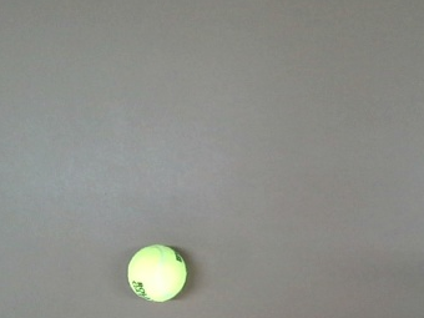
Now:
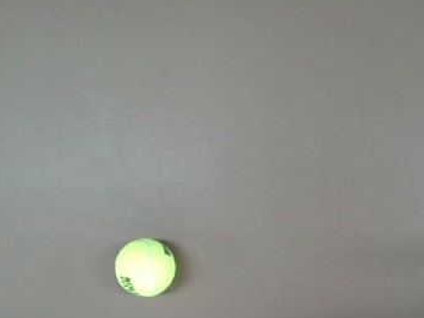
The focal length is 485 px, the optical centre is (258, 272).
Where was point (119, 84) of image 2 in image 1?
[136, 95]
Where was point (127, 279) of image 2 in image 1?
[140, 284]
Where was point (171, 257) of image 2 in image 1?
[182, 263]
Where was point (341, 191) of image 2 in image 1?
[348, 203]
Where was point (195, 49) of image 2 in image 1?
[210, 63]
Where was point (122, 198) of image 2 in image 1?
[136, 205]
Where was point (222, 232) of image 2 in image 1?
[232, 240]
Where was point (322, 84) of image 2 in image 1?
[332, 99]
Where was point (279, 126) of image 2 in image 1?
[290, 139]
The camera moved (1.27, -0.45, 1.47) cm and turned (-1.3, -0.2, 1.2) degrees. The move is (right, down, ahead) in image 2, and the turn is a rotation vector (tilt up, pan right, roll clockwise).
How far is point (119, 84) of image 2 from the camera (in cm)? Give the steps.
In image 1: (136, 95)
Lens distortion: small
Without the rotation = (136, 95) rotated by (1.3, 0.2, -1.2) degrees = (133, 85)
Disparity in x = 133 - 119 = 14 px
Pixels from centre = 133 - 258 = -125 px
Depth = (focal length · move right - pixels from centre · move ahead) / disparity = (485 · 1.27 - (-125) · 1.47) / 14 = (615.95 - (-183.75)) / 14 = 799.7 / 14 = 57.1 cm
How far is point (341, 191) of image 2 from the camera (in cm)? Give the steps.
In image 1: (348, 203)
Lens distortion: small
Without the rotation = (348, 203) rotated by (1.3, 0.2, -1.2) degrees = (348, 190)
Disparity in x = 348 - 341 = 7 px, too small to triangulate
Estimated depth ≈ 57.9 cm
